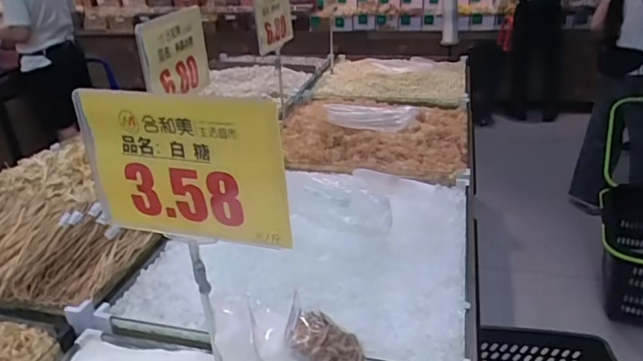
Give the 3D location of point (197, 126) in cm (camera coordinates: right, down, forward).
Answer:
(-15.5, -6.7, 62.4)

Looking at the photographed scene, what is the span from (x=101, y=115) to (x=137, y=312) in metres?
0.53

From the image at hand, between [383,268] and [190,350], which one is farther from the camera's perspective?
[383,268]

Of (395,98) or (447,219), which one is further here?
(395,98)

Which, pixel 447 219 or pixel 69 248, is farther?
pixel 447 219

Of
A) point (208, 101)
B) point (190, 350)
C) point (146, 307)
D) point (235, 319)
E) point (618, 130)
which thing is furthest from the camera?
point (618, 130)

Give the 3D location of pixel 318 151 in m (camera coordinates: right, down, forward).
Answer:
(-0.010, -0.100, 1.734)

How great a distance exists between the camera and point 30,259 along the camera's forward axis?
116.3 cm

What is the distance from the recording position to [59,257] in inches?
43.58

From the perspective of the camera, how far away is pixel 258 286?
1.03 m

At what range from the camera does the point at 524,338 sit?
4.480 ft

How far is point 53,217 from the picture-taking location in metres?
1.27

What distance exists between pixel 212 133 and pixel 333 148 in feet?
3.69

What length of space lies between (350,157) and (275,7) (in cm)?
57.3

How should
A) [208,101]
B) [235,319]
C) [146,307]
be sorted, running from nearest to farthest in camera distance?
[208,101], [235,319], [146,307]

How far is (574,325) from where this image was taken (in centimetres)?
225.6

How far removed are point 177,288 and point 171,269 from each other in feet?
0.23

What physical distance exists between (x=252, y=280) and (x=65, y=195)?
2.353 ft

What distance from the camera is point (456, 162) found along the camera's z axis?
1671 mm

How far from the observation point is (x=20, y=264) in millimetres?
1147

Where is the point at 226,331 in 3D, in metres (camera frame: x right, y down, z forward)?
(-0.154, 0.243, 0.800)

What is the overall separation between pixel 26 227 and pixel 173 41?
0.58 metres

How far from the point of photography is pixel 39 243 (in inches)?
47.11
